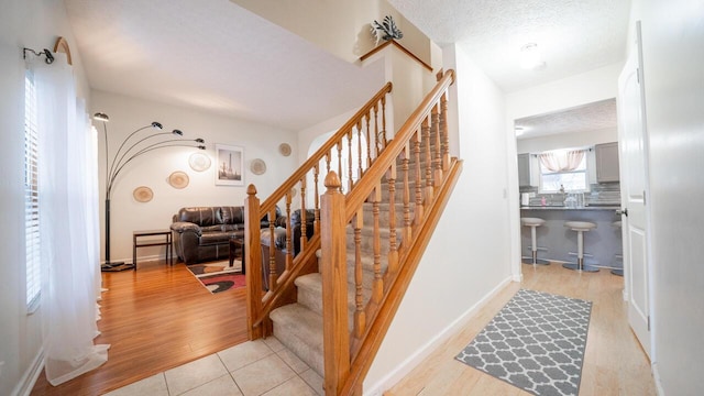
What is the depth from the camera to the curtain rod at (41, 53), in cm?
157.4
